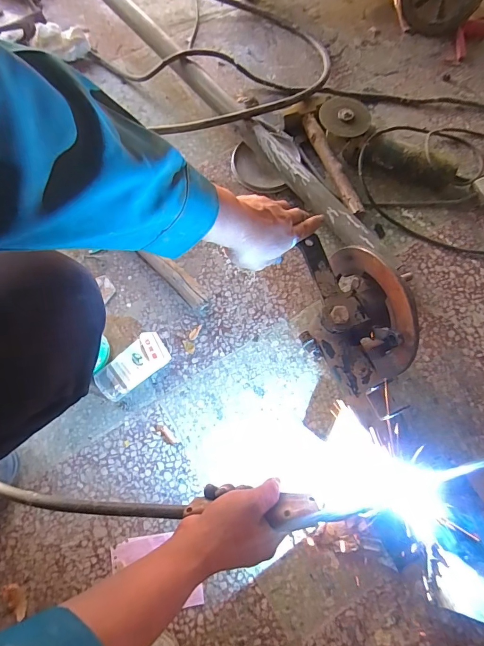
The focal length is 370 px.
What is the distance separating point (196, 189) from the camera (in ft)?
1.18

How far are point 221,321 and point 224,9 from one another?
35.09 inches

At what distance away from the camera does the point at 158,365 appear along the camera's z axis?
63.7cm

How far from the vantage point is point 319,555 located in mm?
548

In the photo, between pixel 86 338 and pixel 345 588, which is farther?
pixel 345 588

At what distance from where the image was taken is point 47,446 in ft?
1.97

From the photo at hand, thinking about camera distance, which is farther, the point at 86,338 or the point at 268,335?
the point at 268,335

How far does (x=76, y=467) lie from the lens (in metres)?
0.59

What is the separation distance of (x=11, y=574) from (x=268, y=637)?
0.38m

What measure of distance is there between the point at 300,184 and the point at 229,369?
0.39 m

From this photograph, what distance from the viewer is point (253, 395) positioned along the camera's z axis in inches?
24.83

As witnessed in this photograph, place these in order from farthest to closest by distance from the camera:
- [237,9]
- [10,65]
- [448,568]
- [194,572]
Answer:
[237,9], [448,568], [194,572], [10,65]

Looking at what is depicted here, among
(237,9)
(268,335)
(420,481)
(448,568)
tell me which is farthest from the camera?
(237,9)

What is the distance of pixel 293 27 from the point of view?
94.1 centimetres

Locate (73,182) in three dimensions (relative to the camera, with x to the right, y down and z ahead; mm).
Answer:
(-118, -98, 258)

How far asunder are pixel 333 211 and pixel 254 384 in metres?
0.36

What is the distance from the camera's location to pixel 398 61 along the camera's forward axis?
3.033ft

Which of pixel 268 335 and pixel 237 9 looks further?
pixel 237 9

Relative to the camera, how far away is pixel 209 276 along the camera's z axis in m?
0.71

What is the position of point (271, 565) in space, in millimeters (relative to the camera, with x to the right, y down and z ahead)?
(43, 356, 543)

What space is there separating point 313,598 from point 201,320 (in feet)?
1.51

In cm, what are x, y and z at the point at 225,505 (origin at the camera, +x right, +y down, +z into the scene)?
(-1.8, 19.7, 39.6)

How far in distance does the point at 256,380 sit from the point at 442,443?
1.045ft
